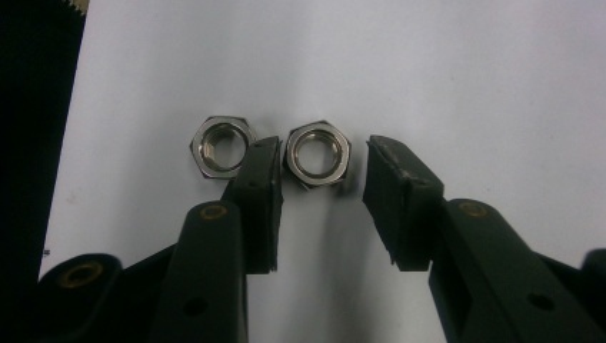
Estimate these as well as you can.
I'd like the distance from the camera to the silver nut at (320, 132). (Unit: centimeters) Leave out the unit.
10.2
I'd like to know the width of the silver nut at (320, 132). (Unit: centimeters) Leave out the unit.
2.0
